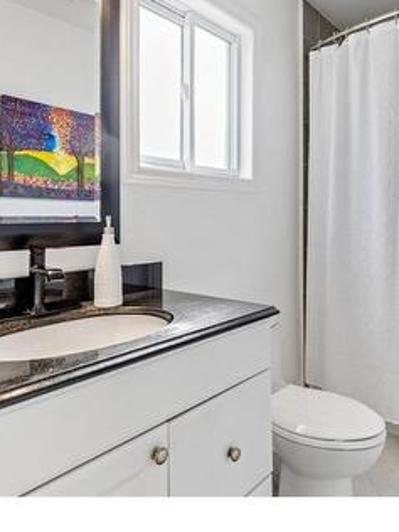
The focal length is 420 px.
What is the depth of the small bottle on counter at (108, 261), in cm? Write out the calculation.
Edges: (108, 215), (108, 307)
Actual span ~ 26.4 cm
Apparent span = 307 - 215 = 92 px
Depth = focal length * actual span / apparent span = 420 * 26.4 / 92 = 120.5 cm
